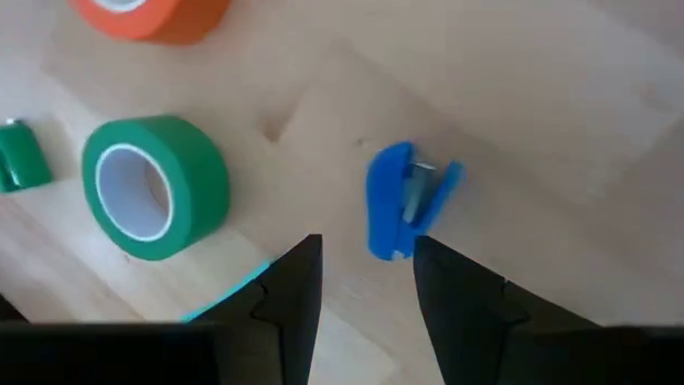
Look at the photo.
depth of the little green stapler @ 15,156
a. 5 inches
b. 7 inches
b
is the camera less than 2 inches away from the orange tape roll @ 152,12
a. No
b. Yes
a
How far would I have to move to get from the small blue stapler @ 404,200 to the little green stapler @ 15,156 in a straight line?
a. 5 inches
b. 3 inches
c. 8 inches
d. 2 inches
c
Who's farther from the camera here, the small blue stapler @ 404,200 or the green tape roll @ 153,185?
a. the green tape roll
b. the small blue stapler
a
How far away does the point at 267,241 sit from the point where this was shot?
a. 4 inches
b. 2 inches
c. 1 inch
d. 6 inches
d
Estimate the camera's range to the point at 530,179.
a. 5 inches
b. 2 inches
a
